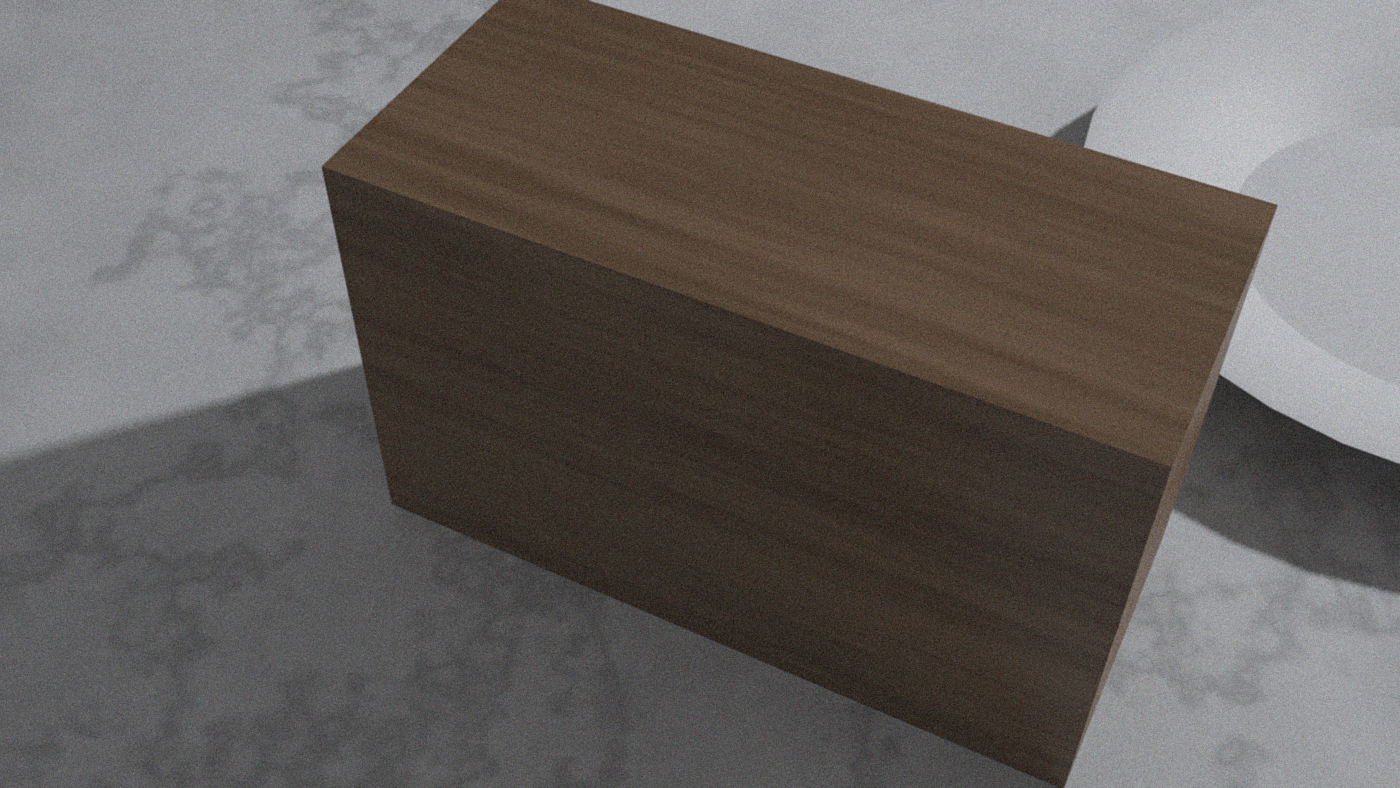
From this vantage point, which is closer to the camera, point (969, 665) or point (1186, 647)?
point (969, 665)

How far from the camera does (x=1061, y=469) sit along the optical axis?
224 millimetres

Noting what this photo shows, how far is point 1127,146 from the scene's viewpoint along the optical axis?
372 millimetres

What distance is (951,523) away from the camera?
0.796 ft

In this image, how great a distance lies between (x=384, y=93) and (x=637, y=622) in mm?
177

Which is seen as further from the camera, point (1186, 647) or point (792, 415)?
point (1186, 647)

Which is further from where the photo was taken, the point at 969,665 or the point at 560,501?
the point at 560,501

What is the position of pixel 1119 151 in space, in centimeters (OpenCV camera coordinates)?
(9.6, -5.6, 37.0)

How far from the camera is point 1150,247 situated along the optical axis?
0.24m

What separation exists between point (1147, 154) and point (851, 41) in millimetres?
92

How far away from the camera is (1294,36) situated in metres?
0.40

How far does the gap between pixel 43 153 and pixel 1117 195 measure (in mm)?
267

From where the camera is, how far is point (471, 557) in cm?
30.9

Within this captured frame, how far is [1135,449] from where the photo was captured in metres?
0.22

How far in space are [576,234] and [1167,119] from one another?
7.62 inches

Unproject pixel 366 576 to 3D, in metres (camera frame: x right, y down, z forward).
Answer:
(-0.063, 0.035, 0.305)

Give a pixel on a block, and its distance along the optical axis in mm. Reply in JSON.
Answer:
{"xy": [791, 357], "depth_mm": 234}

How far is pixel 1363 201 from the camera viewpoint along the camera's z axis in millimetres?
377
